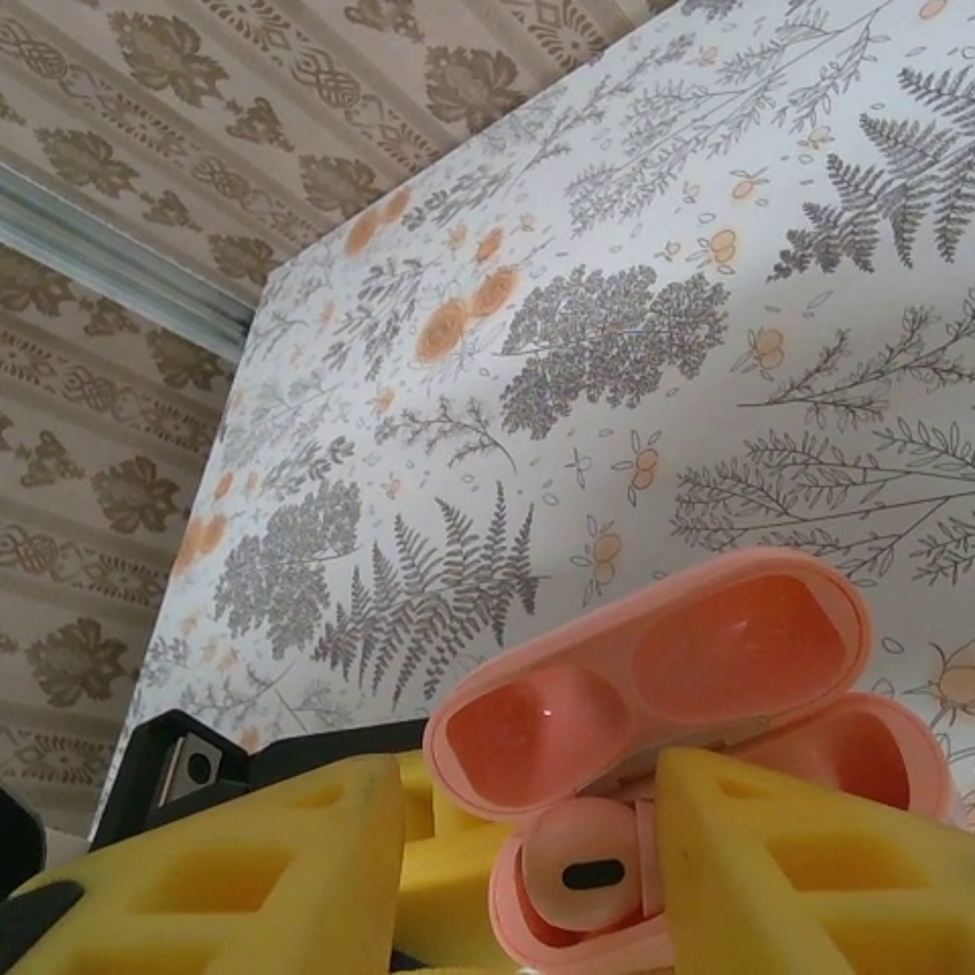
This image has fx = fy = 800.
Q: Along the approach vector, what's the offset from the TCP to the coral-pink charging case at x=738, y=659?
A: 0.4 in.
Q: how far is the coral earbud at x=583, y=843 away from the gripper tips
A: Roughly 0.5 in.
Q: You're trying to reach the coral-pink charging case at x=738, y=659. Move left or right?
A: Right for the coral-pink charging case at x=738, y=659.
